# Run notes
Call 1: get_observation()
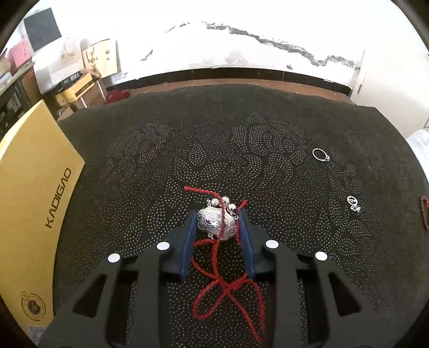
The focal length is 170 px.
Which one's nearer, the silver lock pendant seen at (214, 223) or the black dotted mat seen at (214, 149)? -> The silver lock pendant
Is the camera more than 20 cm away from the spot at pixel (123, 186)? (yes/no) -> No
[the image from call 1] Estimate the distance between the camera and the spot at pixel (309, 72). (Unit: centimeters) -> Approx. 108.2 cm
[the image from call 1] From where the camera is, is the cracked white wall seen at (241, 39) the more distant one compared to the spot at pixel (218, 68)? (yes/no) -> No
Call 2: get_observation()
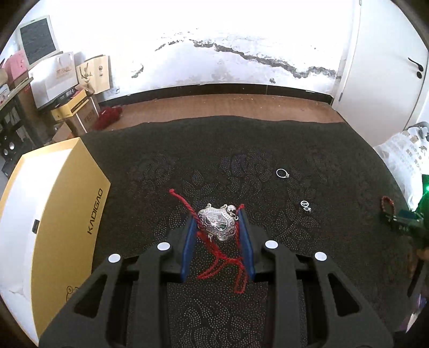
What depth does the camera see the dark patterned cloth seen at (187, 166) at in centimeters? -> Approx. 26.6 cm
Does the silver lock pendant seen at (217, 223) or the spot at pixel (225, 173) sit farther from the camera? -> The spot at pixel (225, 173)
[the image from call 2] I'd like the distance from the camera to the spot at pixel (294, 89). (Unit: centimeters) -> Approx. 131.6 cm
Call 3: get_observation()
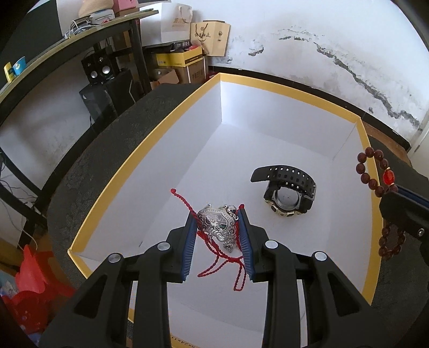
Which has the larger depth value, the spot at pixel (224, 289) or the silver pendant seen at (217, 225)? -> The spot at pixel (224, 289)
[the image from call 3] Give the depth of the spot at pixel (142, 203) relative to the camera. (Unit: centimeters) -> Approx. 16.8 cm
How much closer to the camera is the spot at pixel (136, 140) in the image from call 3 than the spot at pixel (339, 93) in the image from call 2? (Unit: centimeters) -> 88.3 cm
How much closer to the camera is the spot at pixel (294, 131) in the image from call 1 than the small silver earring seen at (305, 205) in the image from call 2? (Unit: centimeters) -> 3.4 cm
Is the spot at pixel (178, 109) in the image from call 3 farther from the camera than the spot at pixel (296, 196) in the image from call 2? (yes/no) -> No
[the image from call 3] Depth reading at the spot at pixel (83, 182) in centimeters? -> Approx. 24.8 cm
